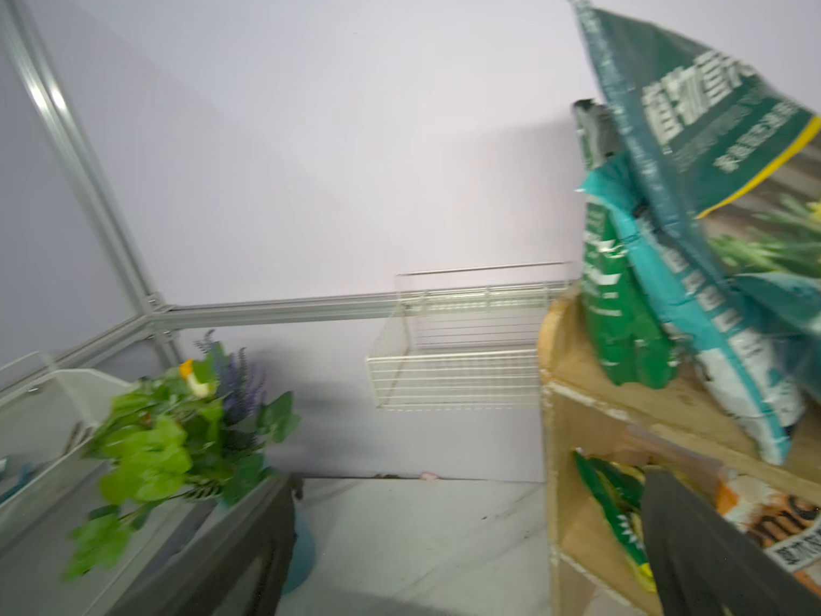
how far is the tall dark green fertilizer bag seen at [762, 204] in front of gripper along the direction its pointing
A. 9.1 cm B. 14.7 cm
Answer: B. 14.7 cm
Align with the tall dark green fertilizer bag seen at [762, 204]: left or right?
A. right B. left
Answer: A. right
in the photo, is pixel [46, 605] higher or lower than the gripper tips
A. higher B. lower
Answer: B. lower
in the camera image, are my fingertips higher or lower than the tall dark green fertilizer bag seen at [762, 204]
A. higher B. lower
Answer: B. lower
